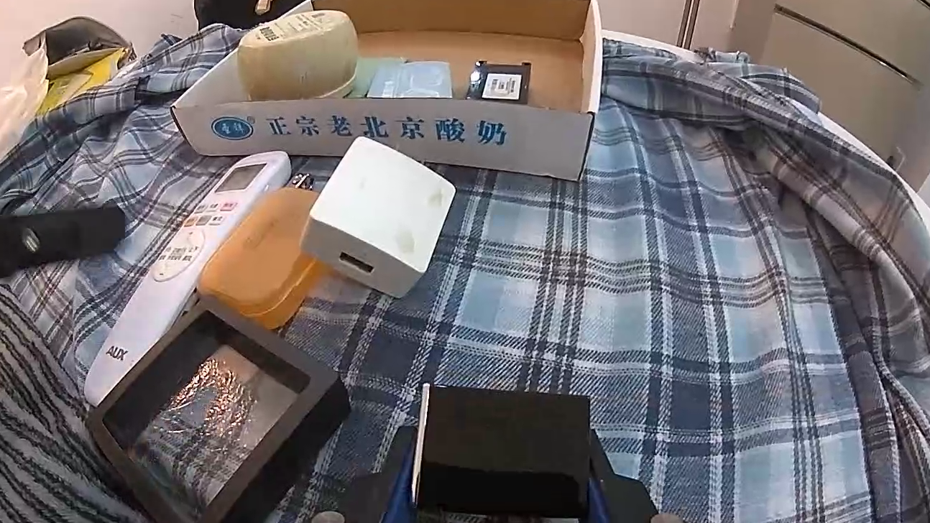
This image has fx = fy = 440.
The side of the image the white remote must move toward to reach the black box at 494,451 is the right.
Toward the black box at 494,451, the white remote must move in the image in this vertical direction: down.
